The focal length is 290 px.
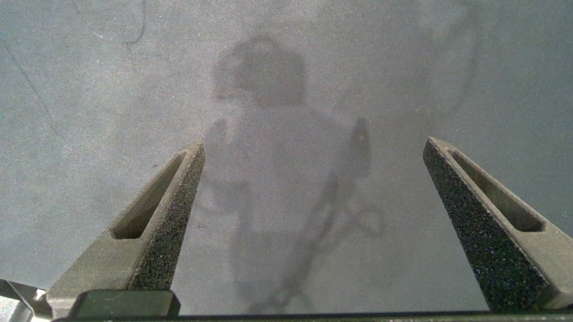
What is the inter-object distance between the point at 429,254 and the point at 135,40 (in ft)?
0.92

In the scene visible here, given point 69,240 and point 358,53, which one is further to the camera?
point 69,240

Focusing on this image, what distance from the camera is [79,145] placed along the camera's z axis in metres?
0.20

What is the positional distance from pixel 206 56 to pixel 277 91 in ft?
0.17

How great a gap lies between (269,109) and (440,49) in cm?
12.5

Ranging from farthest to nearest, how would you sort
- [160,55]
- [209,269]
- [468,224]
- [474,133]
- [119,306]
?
[209,269] > [474,133] > [160,55] > [468,224] > [119,306]

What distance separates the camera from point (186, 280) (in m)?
0.24

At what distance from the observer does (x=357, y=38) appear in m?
0.19

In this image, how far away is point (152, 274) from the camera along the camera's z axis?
0.08 m

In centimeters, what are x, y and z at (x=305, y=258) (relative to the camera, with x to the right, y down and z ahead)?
(1.3, 8.2, 24.5)

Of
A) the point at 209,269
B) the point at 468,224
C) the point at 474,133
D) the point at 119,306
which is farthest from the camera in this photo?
the point at 209,269

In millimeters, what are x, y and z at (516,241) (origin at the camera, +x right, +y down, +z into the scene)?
(58, 21, 74)

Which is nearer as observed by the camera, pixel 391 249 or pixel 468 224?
pixel 468 224

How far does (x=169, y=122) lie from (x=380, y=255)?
0.20 m

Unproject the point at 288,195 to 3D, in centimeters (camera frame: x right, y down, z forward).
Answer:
(-0.1, 2.6, 22.6)

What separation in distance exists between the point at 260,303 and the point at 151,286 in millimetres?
204

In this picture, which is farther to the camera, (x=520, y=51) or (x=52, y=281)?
(x=52, y=281)

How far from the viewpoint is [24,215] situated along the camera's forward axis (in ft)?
0.70

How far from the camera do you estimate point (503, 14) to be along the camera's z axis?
195mm

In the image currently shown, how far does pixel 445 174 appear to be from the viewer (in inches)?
4.19

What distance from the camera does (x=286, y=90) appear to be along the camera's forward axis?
0.658 ft

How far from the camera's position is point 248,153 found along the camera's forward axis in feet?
0.70
